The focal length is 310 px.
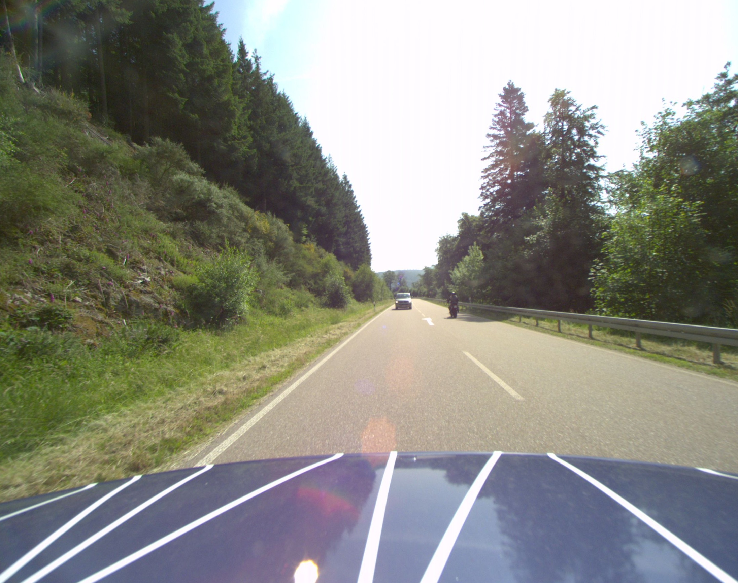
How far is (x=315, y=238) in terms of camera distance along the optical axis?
5833 cm

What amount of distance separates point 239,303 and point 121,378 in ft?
19.7

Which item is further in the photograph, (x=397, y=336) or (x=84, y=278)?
(x=397, y=336)

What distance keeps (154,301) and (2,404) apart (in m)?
6.94

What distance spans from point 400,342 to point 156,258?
34.7 feet

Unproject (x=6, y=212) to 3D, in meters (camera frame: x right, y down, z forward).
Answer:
(-9.32, -2.01, 8.83)

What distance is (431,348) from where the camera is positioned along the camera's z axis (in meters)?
9.39

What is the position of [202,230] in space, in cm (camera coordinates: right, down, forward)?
(-896, -326, 1758)

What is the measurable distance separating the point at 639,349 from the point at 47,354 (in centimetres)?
1298

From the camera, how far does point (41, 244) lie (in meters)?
9.64

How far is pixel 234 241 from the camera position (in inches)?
780

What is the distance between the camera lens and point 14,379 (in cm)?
504

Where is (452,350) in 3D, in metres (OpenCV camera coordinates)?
(2.51, 1.77, 8.88)

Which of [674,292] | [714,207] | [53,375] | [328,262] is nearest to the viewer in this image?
[53,375]

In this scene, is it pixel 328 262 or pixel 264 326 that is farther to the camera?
pixel 328 262

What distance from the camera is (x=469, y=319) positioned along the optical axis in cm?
1938

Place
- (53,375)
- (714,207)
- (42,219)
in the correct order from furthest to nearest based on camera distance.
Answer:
(714,207) > (42,219) > (53,375)

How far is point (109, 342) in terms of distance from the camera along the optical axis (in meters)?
8.21

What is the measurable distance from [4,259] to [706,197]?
25800mm

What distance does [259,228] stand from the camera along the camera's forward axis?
23160 mm

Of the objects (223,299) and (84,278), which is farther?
(223,299)

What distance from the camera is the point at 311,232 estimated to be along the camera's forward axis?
56214mm

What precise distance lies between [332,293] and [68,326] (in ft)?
74.1
